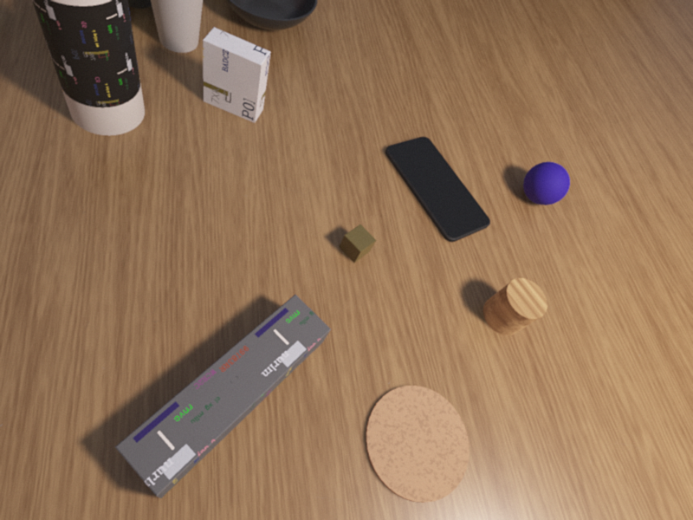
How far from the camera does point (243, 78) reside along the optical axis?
51.3cm

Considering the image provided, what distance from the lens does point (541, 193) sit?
587 millimetres

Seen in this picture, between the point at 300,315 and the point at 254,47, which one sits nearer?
the point at 300,315

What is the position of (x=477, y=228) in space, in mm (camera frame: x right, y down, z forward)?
(162, -39, 563)

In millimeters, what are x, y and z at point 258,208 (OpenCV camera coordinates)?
(-97, -57, 505)

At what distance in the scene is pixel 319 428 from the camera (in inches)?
16.05

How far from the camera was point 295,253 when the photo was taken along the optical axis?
0.489m

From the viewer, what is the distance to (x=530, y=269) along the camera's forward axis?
564 mm

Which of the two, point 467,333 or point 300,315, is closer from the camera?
point 300,315

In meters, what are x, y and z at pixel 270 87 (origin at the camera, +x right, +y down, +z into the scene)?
(-0.100, -0.226, 0.601)

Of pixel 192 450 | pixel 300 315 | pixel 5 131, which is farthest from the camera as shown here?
pixel 5 131

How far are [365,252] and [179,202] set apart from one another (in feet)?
0.675

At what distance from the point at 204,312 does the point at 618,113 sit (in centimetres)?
76.2

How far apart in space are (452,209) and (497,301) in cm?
13.6

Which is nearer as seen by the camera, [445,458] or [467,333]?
[445,458]

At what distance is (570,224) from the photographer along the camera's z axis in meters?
0.622

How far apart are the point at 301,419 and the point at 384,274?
180 millimetres

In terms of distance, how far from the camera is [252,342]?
390mm

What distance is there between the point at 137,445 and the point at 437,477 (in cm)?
25.3

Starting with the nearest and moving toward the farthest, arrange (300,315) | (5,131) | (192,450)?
(192,450)
(300,315)
(5,131)

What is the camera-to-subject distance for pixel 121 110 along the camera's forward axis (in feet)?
1.580

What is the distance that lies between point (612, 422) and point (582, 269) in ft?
0.625

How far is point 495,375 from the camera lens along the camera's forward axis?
479 millimetres
